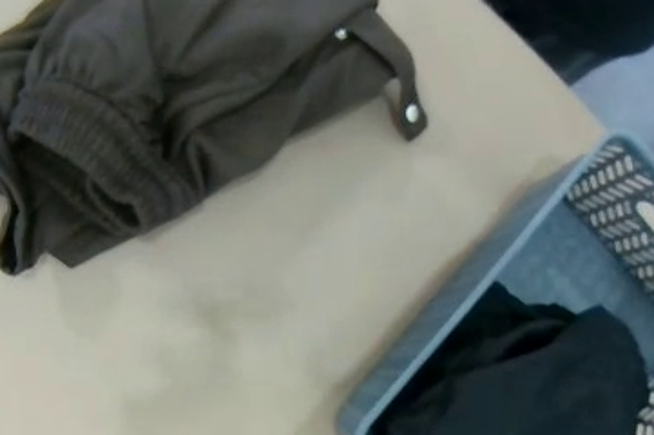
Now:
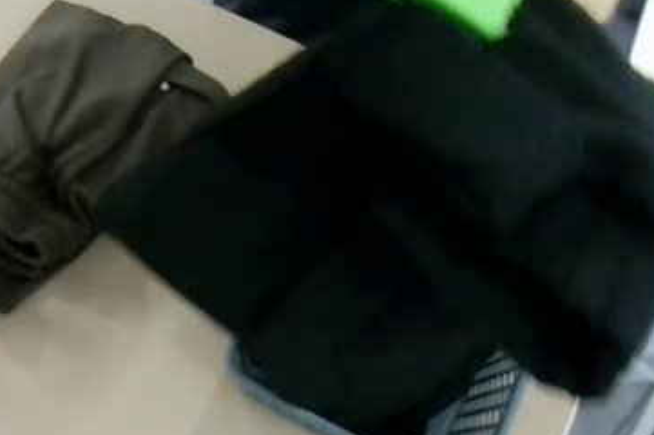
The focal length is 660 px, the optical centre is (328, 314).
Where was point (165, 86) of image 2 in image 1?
[342, 34]
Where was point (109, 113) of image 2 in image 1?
[265, 51]
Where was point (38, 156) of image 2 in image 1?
[160, 86]
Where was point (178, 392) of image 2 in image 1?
[263, 415]
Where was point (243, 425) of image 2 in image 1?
out of view
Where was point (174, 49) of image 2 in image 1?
out of view
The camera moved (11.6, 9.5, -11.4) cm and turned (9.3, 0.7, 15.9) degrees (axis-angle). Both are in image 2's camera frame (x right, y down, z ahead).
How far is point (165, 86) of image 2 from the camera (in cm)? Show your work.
Match in image 1: (342, 34)
Lens distortion: too large to triangulate
Estimated depth ≈ 59.2 cm
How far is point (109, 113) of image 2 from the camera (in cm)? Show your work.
Match in image 1: (265, 51)
Lens distortion: too large to triangulate
Estimated depth ≈ 57.0 cm
